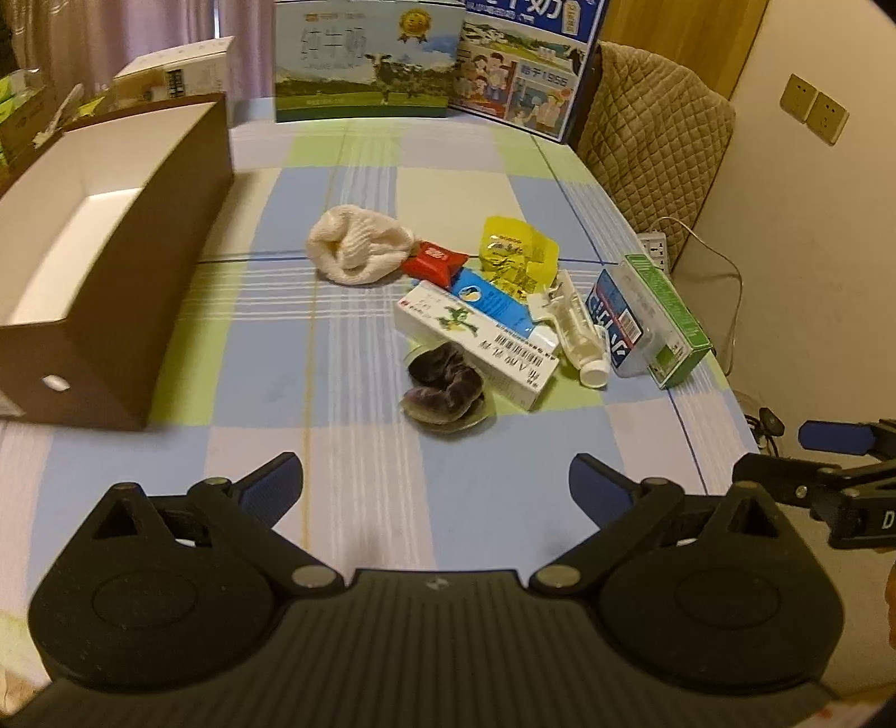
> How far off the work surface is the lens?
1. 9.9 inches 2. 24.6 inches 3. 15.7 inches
1. 9.9 inches
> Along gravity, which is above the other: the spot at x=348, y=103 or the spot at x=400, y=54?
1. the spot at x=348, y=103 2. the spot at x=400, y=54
2. the spot at x=400, y=54
